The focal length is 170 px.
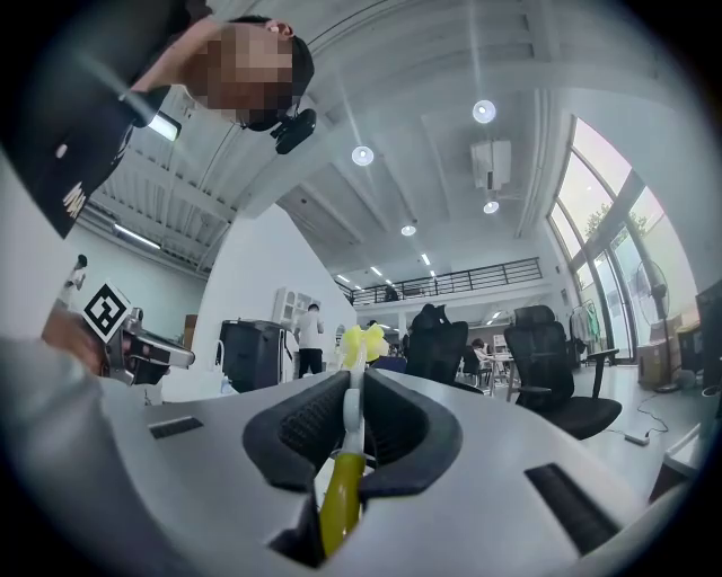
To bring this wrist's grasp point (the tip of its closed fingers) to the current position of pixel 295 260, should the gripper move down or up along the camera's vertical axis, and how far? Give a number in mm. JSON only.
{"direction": "up", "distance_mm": 595}

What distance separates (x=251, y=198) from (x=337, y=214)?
5.03 meters

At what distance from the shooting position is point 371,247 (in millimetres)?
7874

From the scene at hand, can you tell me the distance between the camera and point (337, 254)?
28.213 ft

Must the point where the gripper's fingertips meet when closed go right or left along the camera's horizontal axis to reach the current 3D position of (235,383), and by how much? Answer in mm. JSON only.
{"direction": "left", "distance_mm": 1123}

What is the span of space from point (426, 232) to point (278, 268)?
6.01 m

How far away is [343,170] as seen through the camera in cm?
482.4

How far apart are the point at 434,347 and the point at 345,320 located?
12.866 ft

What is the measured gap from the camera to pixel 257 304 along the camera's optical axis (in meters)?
2.70

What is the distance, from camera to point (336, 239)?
782.7cm

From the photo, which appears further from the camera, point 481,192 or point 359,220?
point 359,220

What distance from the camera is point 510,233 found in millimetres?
5016

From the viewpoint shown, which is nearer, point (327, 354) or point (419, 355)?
point (419, 355)

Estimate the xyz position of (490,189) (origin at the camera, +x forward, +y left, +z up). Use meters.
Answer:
(3.430, -3.422, 2.483)

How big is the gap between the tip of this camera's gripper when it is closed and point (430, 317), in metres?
1.17

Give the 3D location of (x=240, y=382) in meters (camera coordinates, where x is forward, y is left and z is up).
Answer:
(1.247, 1.067, -0.886)

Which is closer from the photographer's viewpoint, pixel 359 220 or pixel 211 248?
pixel 211 248

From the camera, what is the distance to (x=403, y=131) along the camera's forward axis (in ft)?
11.44

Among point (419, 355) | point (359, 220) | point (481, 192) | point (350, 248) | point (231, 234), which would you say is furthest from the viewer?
point (350, 248)

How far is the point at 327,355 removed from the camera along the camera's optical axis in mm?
3888

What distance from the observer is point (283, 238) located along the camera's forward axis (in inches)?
135.25

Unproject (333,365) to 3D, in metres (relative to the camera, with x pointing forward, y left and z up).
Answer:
(3.709, 0.575, -1.863)

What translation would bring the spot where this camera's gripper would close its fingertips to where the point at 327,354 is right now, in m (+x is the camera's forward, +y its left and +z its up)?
(3.789, 0.726, -1.610)

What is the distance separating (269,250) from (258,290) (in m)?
0.82

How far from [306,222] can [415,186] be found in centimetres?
456.9

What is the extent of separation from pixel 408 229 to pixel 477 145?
324.9 centimetres

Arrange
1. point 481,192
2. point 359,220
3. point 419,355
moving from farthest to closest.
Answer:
point 359,220, point 481,192, point 419,355
